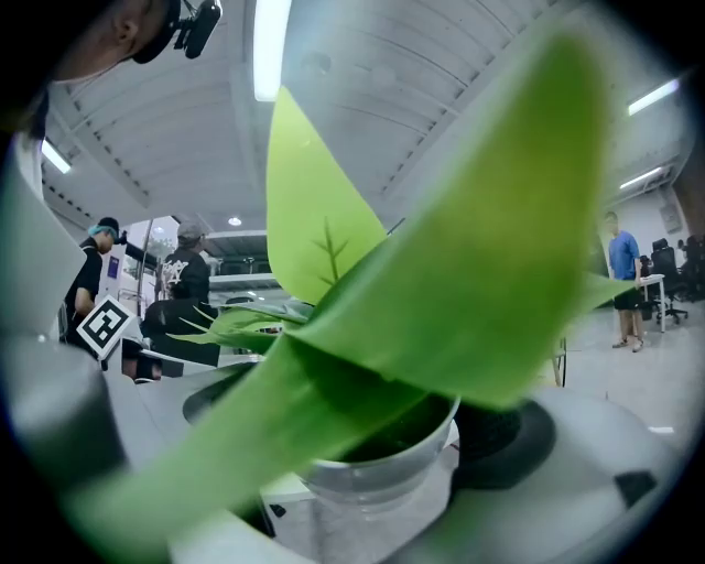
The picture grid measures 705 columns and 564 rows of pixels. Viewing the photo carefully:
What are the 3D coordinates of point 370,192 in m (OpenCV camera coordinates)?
(0.281, -1.506, 2.596)

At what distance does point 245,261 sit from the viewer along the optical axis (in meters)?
1.488

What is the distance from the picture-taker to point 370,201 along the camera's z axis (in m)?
2.631

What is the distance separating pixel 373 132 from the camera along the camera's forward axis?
1526 millimetres

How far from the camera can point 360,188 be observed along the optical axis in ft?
8.224

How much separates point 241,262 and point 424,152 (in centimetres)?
239.1

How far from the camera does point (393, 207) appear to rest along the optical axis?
9.084 feet

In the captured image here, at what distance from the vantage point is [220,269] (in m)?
1.370

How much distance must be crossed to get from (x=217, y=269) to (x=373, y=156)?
7.445ft

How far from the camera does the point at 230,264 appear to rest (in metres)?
1.421

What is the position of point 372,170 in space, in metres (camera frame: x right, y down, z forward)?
(0.271, -1.599, 2.119)

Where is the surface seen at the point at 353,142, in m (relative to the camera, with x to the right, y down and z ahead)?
(-0.011, -1.665, 1.653)

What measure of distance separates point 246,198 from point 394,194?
2.312m

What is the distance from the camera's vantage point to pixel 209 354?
608 mm

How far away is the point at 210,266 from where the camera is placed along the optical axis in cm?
133.9
